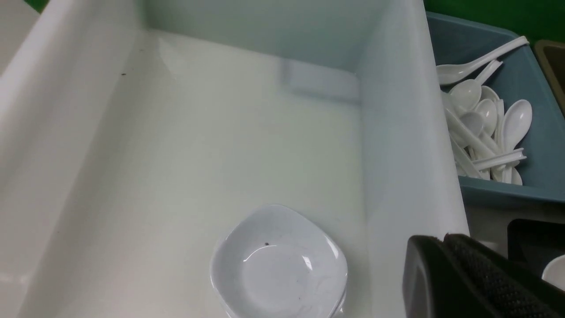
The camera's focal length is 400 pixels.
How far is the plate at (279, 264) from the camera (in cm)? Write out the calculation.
Real size ≈ 14.1 cm
Edges: (211, 261), (346, 261)
Size in pixels = 346 − 211 = 135 px
Distance from the camera = focal length × real size / size in pixels = 400 × 14.1 / 135 = 41.8 cm
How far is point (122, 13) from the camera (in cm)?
50.1
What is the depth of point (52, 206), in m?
0.392
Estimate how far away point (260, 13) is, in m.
0.551
